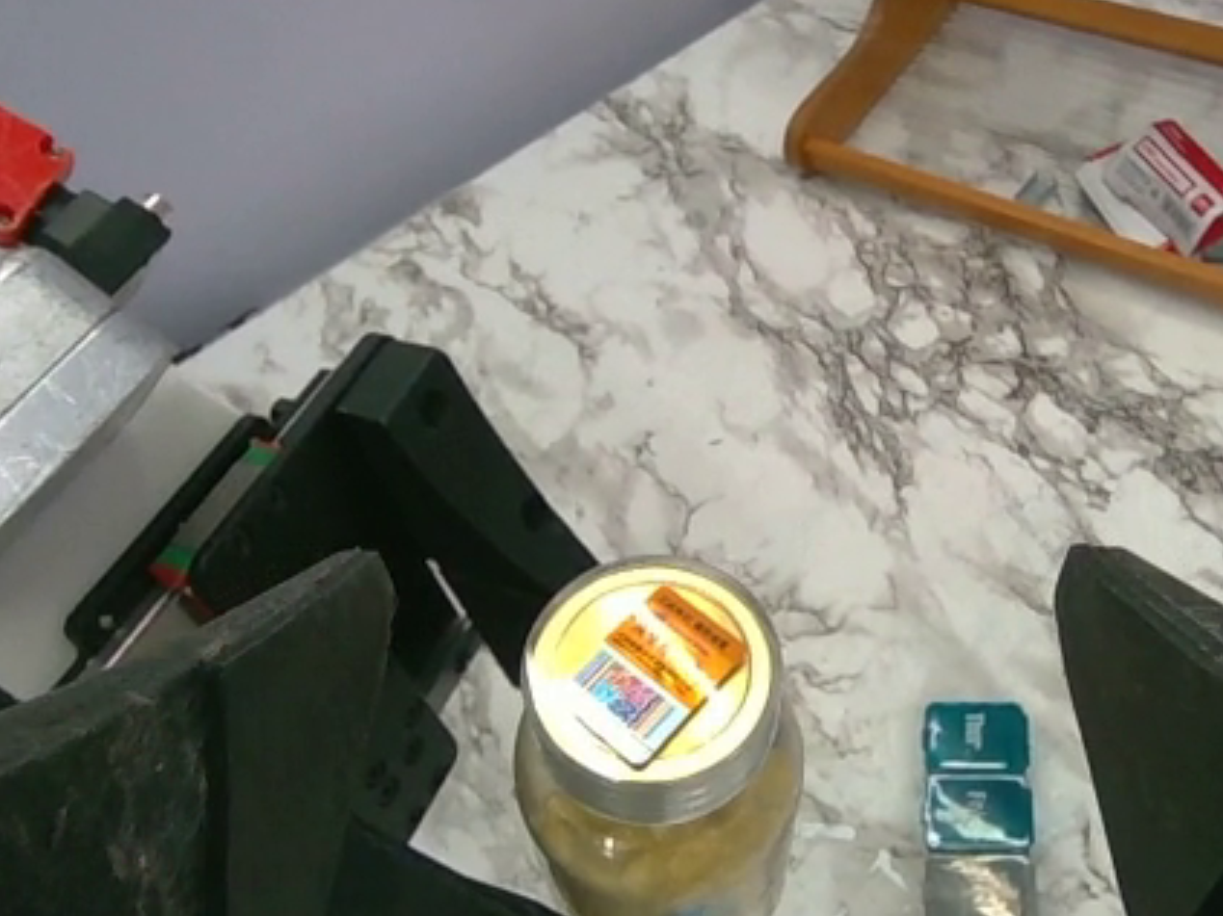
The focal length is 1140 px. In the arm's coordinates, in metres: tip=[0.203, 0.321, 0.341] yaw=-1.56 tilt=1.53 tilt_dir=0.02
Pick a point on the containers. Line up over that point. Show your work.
Containers: pixel (984, 845)
Spot straight below the gripper: (761, 666)
Error right in the picture ≈ 0.034 m
Error up in the picture ≈ 0.053 m, after correcting for the viewing angle (in raw pixels, the point is below the landing spot)
Picture right, in the arm's axes = (cos(yaw), sin(yaw)) = (cos(-1.56), sin(-1.56)) = (0.011, -1.000)
Picture up, in the arm's axes = (-sin(yaw), cos(yaw)) = (1.000, 0.011)
Move = error right × picture right + error up × picture up = 0.034 × (0.011, -1.000) + 0.053 × (1.000, 0.011) = (0.053, -0.033) m
Target = tip + move = (0.203, 0.321) + (0.053, -0.033) = (0.256, 0.288) m
Length of the move = √(0.053² + (-0.033)²) = 0.062 m
Already lined up (within 0.02 m)? 0.062 ≥ 0.02, so no
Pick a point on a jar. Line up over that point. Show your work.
Jar: pixel (657, 787)
Spot straight below the gripper: (761, 666)
Error right in the picture ≈ -0.015 m
Error up in the picture ≈ -0.018 m
Picture right, in the arm's axes = (cos(yaw), sin(yaw)) = (cos(-1.56), sin(-1.56)) = (0.011, -1.000)
Picture up, in the arm's axes = (-sin(yaw), cos(yaw)) = (1.000, 0.011)
Move = error right × picture right + error up × picture up = -0.015 × (0.011, -1.000) + (-0.018) × (1.000, 0.011) = (-0.018, 0.015) m
Target = tip + move = (0.203, 0.321) + (-0.018, 0.015) = (0.185, 0.336) m
Length of the move = √((-0.018)² + 0.015²) = 0.023 m
Already lined up (within 0.02 m)? 0.023 ≥ 0.02, so no
